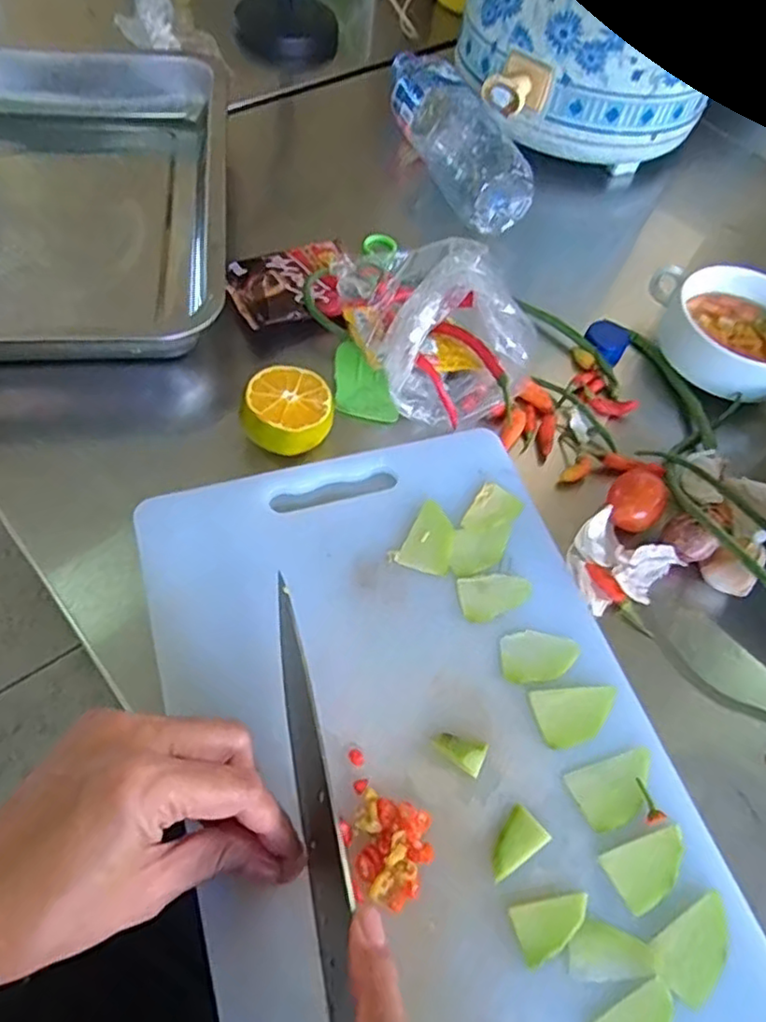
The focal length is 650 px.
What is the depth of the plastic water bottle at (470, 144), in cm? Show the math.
Edges: (394, 58), (517, 223)
Actual span: about 18.2 cm
Apparent span = sqrt((517 - 394)^2 + (223 - 58)^2) = 206 px
Depth = focal length * actual span / apparent span = 650 * 18.2 / 206 = 57.4 cm
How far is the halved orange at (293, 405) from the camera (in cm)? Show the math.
Edges: (240, 411), (335, 411)
Actual span: about 5.8 cm
Apparent span = 335 - 240 = 95 px
Depth = focal length * actual span / apparent span = 650 * 5.8 / 95 = 39.7 cm
